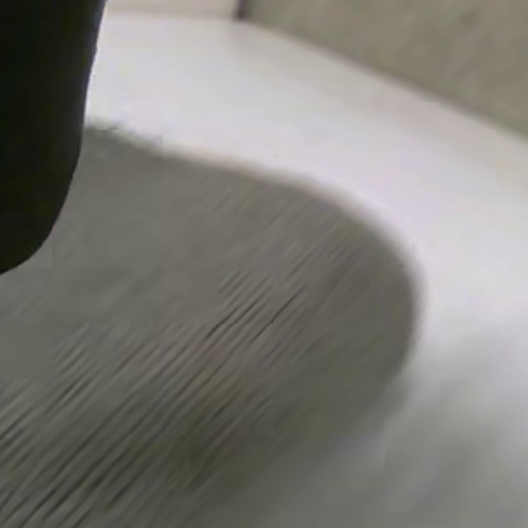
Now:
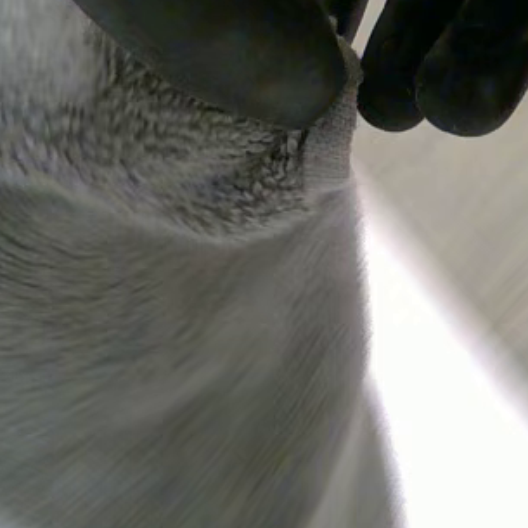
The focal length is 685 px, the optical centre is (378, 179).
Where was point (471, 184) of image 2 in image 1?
out of view
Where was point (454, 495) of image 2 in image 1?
out of view
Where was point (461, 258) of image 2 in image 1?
out of view
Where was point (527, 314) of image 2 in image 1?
out of view
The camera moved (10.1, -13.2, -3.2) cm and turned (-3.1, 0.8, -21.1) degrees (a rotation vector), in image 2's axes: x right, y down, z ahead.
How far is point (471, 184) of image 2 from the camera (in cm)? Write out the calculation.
Same point in image 1: out of view, so can't triangulate
Estimated depth ≈ 73.6 cm
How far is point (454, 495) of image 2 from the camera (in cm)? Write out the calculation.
Same point in image 1: out of view, so can't triangulate
Estimated depth ≈ 52.3 cm
